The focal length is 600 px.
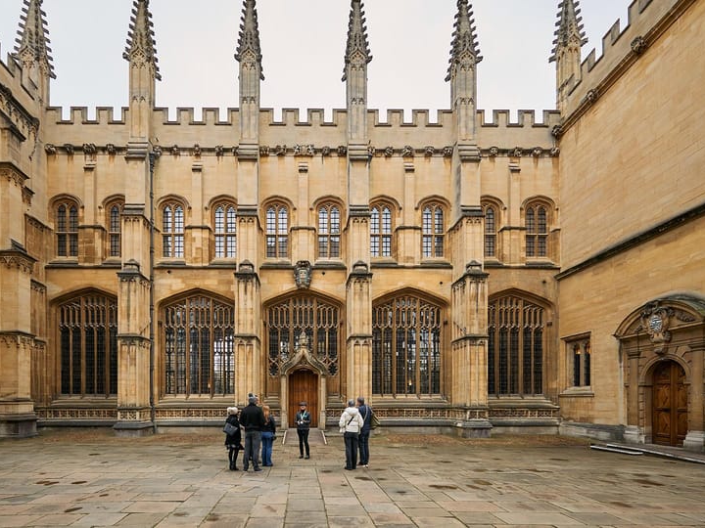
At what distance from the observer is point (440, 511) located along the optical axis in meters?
9.31

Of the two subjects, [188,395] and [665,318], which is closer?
[665,318]

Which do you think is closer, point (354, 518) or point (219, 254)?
point (354, 518)

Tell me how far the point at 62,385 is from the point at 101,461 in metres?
10.6

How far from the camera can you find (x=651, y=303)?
18.9 m

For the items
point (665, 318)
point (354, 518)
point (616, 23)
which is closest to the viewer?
point (354, 518)

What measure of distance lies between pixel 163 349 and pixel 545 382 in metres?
15.9

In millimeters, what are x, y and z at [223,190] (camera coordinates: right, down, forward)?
(-5518, -3164, 25322)

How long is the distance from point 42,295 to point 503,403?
63.3 feet

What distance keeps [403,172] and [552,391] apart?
11.0 metres

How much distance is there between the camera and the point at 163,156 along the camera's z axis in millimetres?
25118

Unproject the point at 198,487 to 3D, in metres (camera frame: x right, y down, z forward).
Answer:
(-2.90, 4.20, 11.08)

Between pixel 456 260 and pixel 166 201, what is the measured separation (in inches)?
490

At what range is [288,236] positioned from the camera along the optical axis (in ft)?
84.0

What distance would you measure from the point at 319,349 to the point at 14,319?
11.7 m

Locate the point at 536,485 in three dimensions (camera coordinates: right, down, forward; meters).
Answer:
(3.51, 4.27, 11.83)

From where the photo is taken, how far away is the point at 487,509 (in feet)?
31.2

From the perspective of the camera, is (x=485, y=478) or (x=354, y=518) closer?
(x=354, y=518)

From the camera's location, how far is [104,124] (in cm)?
2510

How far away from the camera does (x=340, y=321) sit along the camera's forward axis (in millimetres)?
25153

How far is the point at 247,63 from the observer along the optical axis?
976 inches

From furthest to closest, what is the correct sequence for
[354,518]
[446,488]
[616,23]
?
[616,23], [446,488], [354,518]

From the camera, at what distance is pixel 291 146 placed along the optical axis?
25625mm
